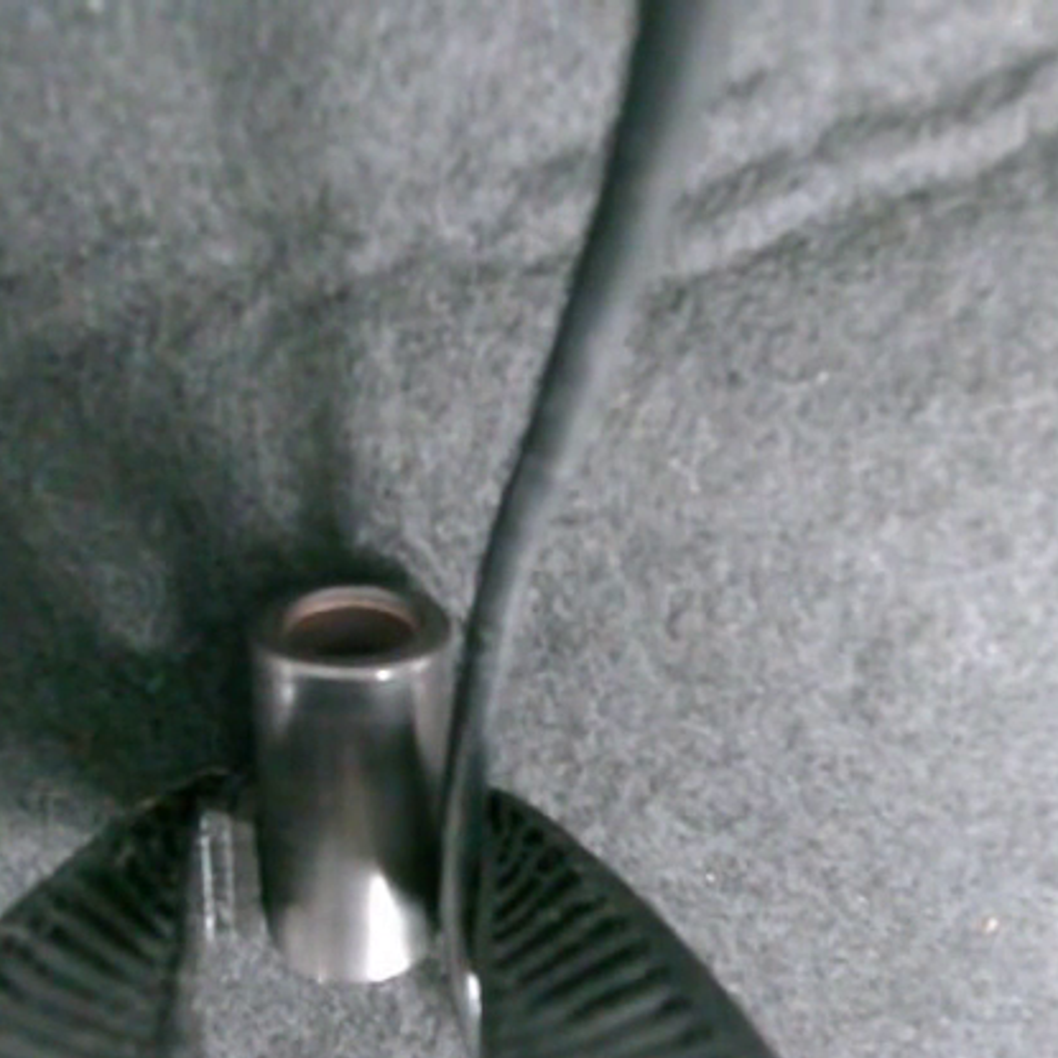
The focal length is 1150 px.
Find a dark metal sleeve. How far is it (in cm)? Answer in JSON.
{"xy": [350, 766], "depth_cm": 11.5}
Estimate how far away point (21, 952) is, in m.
0.095
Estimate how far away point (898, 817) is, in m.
0.175
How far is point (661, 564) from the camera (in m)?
0.158
